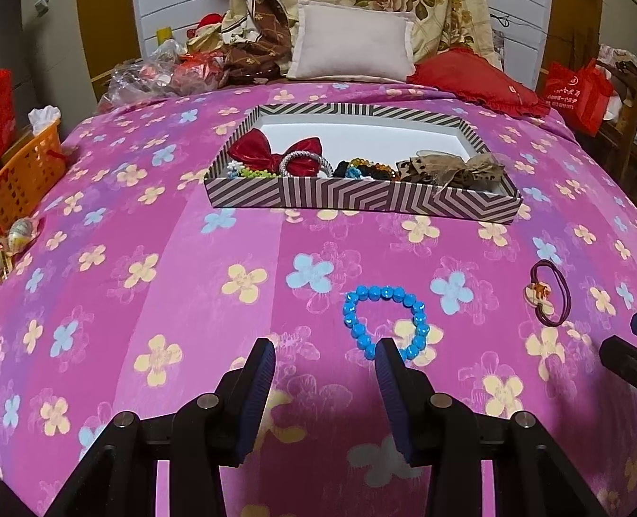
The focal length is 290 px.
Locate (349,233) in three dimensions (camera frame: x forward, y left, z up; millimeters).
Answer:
(261, -28, 22)

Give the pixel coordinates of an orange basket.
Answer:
(13, 181)

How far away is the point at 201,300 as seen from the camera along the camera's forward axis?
215 millimetres

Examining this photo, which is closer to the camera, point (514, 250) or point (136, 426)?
point (136, 426)

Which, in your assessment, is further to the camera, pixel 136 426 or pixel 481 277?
pixel 481 277

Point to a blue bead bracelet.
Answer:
(385, 320)

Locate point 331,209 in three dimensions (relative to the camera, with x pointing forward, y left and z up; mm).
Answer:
(284, -13, 48)

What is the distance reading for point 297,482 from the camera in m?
0.128

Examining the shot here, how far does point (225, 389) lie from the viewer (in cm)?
8.4

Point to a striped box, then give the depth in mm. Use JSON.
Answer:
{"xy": [364, 197], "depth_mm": 267}

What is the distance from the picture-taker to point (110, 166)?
403mm

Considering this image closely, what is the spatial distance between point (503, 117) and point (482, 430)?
0.739 meters

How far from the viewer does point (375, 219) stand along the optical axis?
27.4 centimetres

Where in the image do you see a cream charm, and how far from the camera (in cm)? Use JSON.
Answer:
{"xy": [547, 293], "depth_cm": 20.2}

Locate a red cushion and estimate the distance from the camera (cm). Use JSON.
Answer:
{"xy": [478, 81], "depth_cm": 58.8}

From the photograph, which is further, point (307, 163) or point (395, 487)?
point (307, 163)

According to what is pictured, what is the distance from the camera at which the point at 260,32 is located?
744 mm

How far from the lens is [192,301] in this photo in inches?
8.44

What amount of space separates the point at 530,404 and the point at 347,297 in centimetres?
16.0

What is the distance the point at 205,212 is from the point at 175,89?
742 mm

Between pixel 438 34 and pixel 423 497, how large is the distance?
1189 millimetres

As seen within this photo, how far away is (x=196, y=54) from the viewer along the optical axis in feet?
2.528
